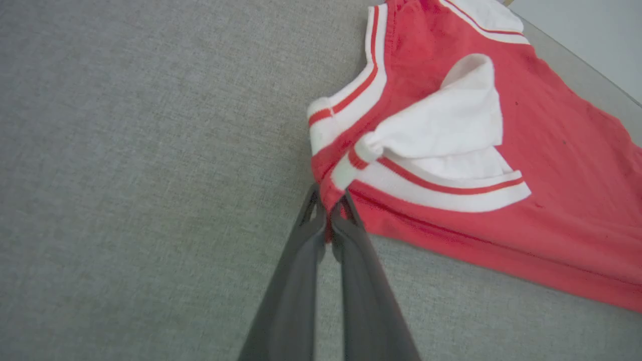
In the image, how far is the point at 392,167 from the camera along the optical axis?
13.9 cm

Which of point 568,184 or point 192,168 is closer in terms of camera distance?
point 192,168

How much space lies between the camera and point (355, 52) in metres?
0.18

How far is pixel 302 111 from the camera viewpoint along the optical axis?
0.519ft

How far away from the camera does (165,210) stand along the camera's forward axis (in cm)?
12.6

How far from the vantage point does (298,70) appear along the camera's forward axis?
16.6 centimetres

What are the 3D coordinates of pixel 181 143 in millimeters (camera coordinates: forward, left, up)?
(135, 77, 16)

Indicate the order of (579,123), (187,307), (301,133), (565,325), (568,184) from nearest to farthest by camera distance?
1. (187,307)
2. (301,133)
3. (565,325)
4. (568,184)
5. (579,123)

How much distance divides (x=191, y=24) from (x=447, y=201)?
0.659ft

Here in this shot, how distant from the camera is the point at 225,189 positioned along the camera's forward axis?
13.5 centimetres

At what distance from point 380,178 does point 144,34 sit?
0.547 feet

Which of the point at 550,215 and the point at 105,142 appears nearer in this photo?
the point at 105,142

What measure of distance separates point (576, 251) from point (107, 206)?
0.32 m

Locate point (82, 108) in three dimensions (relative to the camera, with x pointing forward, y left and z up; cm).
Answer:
(12.6, 12.8, 3.4)

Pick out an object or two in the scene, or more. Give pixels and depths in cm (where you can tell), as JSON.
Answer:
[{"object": "garment", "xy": [562, 166], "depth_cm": 21.7}, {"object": "white sleeve", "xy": [451, 125]}]

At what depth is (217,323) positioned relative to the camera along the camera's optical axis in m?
0.12

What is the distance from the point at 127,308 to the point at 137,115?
0.10 m

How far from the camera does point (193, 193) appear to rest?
5.15 inches
